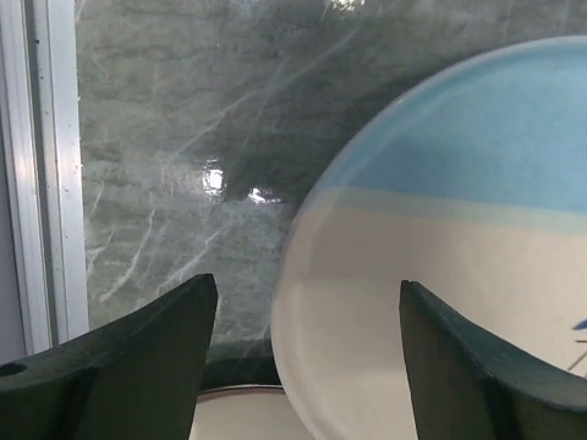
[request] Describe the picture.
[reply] Two black gripper fingers reach over a cream and light-blue plate on a grey marbled surface, with part of another pale, dark-rimmed item below and a metal strip on the left.
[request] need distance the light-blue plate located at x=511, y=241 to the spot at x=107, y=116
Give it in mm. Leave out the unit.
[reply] 167
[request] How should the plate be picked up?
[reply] Grip it gently by the rim and keep it level so it doesn't slip or chip.
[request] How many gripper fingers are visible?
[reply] Two fingers
